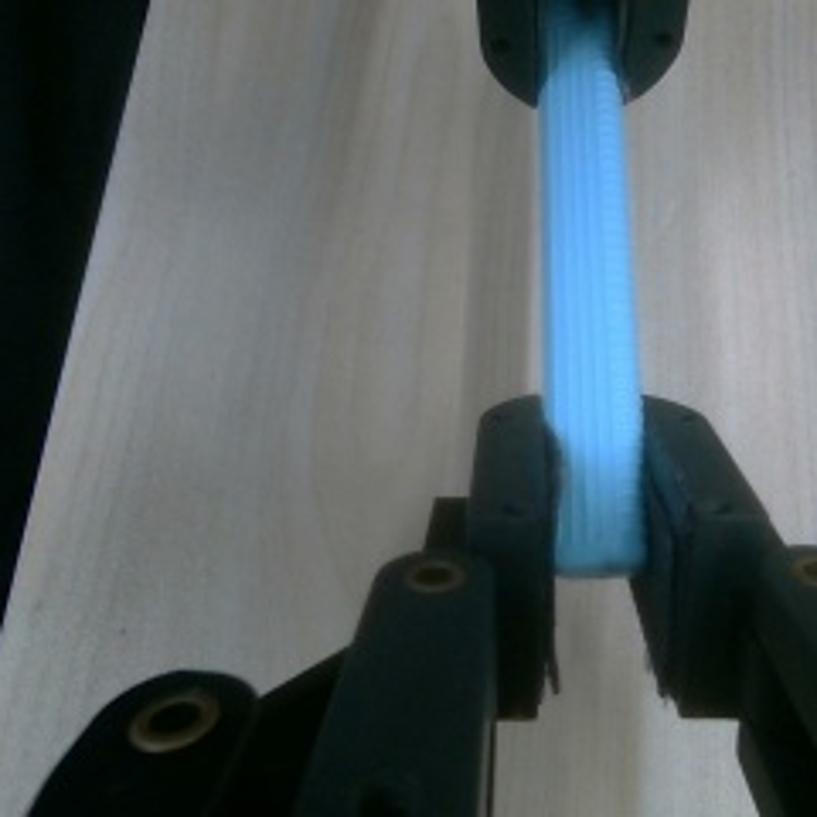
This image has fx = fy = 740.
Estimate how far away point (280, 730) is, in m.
0.061
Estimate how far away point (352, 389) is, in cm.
13.9
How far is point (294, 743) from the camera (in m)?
0.061
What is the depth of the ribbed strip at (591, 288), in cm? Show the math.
Actual span ≈ 1.1 cm
Opposite edges: (542, 290), (634, 287)
Apparent span = √((634 − 542)² + (290 − 287)²) = 92 px
Distance = focal length × actual span ÷ apparent span = 740 × 1.1 ÷ 92 = 8.8 cm
